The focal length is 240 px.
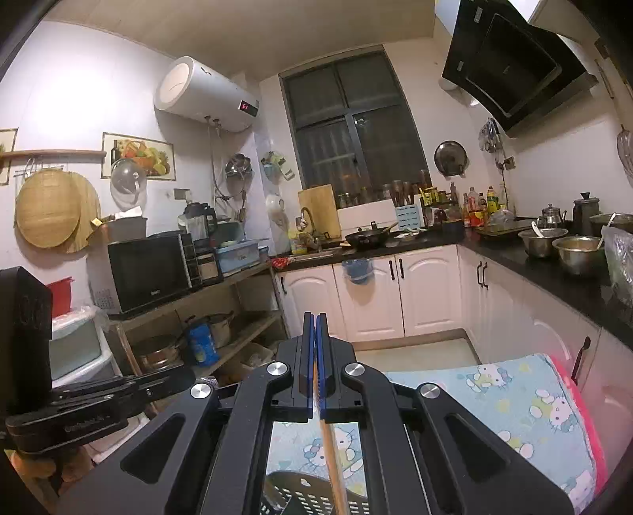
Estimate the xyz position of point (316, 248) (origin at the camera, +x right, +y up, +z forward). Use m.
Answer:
(0.012, 0.099, 1.990)

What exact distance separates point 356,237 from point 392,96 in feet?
4.85

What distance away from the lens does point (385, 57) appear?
5.576ft

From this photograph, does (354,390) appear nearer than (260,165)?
Yes

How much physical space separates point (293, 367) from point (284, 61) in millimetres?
2731

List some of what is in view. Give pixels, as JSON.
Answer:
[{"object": "dark basket", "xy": [304, 494]}]

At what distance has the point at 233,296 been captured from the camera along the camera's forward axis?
179.2 centimetres

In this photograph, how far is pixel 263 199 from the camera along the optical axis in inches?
76.12

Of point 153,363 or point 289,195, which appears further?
point 289,195

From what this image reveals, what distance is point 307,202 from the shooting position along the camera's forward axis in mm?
2085

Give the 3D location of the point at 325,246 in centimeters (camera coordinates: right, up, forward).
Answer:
(8.9, 11.9, 205.3)

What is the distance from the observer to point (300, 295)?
5.540 ft

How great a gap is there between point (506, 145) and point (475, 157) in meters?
0.44

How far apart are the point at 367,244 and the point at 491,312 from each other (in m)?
0.88

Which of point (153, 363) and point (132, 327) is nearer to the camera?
point (132, 327)

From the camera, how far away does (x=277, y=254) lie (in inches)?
79.13

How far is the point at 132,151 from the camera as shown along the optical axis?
1.04 m

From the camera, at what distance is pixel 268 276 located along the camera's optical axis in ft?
5.60
